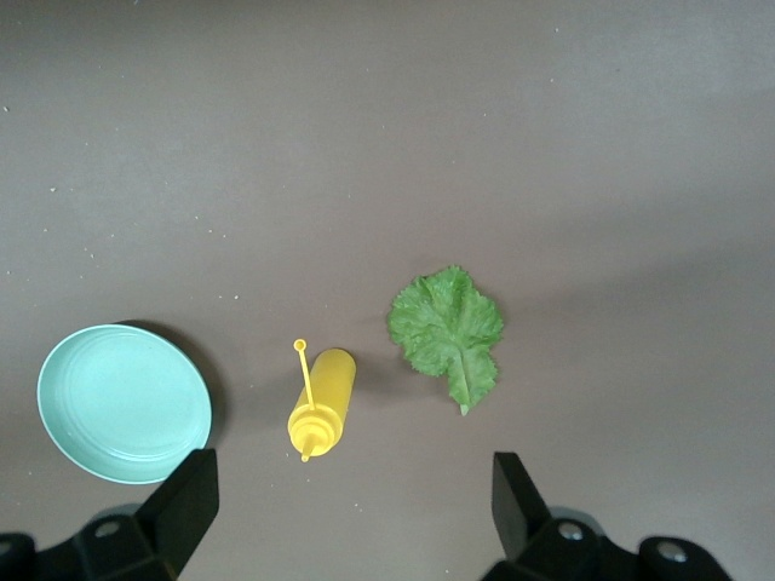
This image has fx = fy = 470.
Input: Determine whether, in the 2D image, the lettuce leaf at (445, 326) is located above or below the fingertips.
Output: above
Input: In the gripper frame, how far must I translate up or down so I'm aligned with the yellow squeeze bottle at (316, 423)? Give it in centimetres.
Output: down: 7.5 centimetres
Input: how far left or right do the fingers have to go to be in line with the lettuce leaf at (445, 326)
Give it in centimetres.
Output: right: 7.3 centimetres
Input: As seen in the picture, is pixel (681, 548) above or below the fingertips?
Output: below
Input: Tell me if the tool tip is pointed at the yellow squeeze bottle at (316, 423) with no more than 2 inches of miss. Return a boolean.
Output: false
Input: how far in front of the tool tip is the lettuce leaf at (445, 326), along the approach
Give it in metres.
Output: 0.348 metres
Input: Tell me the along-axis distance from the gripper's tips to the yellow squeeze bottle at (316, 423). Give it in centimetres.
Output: 22.0 centimetres
